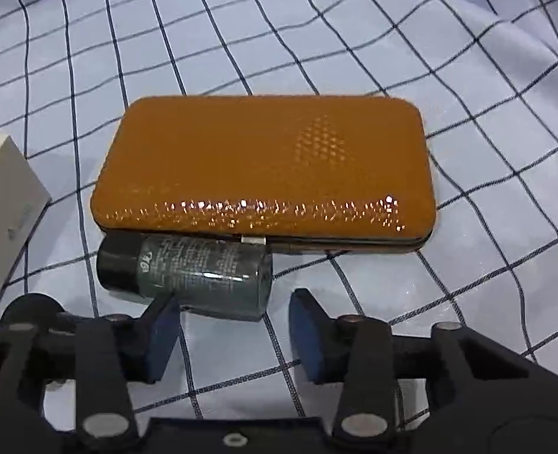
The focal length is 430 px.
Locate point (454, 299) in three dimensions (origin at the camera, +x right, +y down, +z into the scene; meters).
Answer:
(0.070, 0.029, 0.164)

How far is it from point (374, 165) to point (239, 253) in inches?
2.73

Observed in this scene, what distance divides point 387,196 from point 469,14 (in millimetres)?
137

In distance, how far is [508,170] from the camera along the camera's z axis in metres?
0.195

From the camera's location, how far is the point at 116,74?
253mm

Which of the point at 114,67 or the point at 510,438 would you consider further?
the point at 114,67

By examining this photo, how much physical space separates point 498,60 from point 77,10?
0.298 m

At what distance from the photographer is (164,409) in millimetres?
147

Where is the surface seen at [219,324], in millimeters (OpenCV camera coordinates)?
(-23, 38, 168)

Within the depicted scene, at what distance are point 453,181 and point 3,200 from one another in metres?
0.209

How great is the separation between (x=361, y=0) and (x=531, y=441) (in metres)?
0.274

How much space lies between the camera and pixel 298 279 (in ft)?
0.572

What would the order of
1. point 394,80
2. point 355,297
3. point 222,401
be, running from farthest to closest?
point 394,80 → point 355,297 → point 222,401

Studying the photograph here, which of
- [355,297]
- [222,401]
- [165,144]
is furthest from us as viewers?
[165,144]

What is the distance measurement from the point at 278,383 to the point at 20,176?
149mm

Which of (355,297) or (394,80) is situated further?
(394,80)

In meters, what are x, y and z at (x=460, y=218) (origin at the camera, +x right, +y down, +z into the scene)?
(0.081, -0.003, 0.183)

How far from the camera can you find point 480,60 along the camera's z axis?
0.222m

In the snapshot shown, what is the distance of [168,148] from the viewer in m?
0.194

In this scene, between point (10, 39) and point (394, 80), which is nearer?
point (394, 80)

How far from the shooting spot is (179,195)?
0.181 meters

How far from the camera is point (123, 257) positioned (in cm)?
16.4

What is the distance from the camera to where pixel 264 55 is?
25.3 cm
